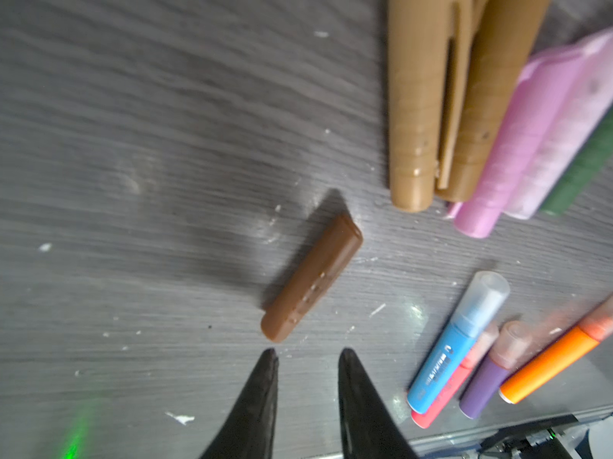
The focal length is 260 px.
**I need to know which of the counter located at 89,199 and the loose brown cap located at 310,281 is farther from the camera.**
The loose brown cap

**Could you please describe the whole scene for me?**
A dark grey, wood-grained surface with a few pale specks holds a small brown cylindrical piece near the middle. Several colourful marker-like items lie to the right, including tan, pink and green ones at the top and blue, red, purple and orange ones lower down. Two dark gripper fingers reach in from the bottom edge.

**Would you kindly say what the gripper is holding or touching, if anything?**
The gripper's fingers are open and do not appear to be holding anything.

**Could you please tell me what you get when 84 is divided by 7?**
84 divided by 7 is 12.

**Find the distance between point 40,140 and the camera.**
60 mm

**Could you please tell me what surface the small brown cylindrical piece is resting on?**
A dark grey wood-grained surface

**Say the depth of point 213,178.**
75 mm

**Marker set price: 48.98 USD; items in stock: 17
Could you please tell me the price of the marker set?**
48.98 USD

